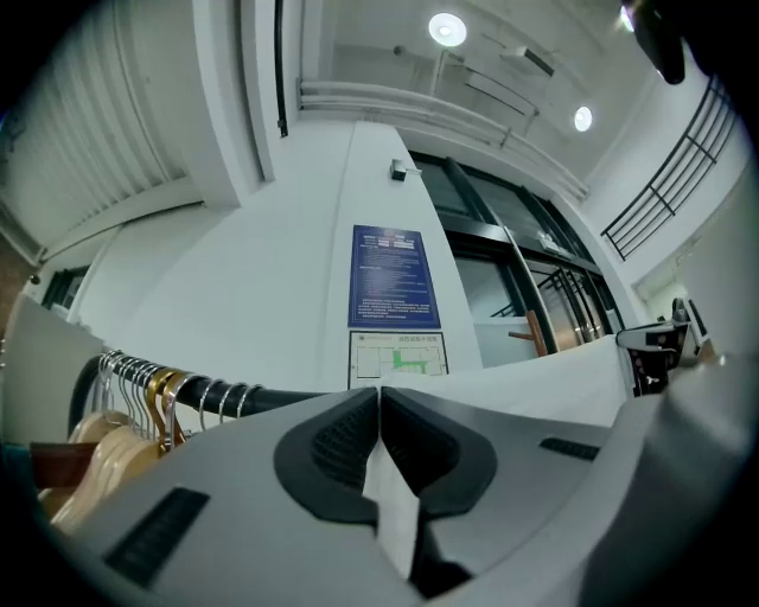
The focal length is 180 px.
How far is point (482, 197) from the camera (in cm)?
170.5
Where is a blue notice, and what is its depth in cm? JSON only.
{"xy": [391, 281], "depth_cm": 62.1}
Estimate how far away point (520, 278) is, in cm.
126.7
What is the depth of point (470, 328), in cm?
58.9
